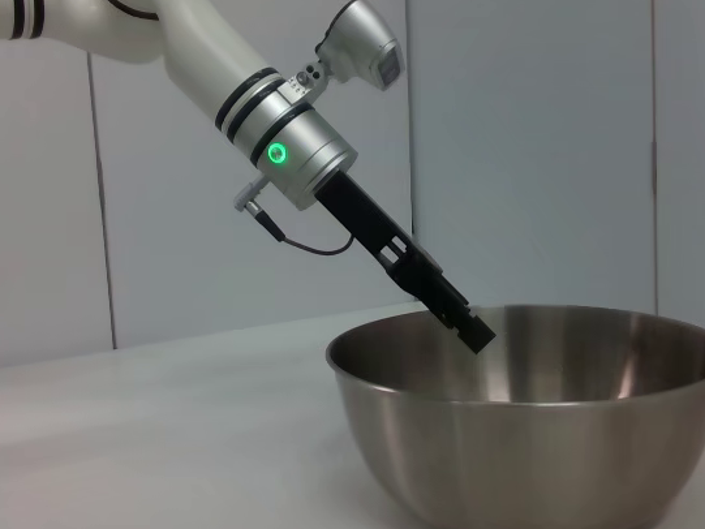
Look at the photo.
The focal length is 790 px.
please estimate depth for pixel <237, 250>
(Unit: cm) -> 97.8cm or so.
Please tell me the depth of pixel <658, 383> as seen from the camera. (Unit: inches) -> Close to 19.0in.
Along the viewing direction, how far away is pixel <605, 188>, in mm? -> I'd estimate 780mm.
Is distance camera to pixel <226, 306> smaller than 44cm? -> Nope.
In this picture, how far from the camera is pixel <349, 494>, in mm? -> Around 497mm.
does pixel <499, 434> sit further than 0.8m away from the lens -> Nope.
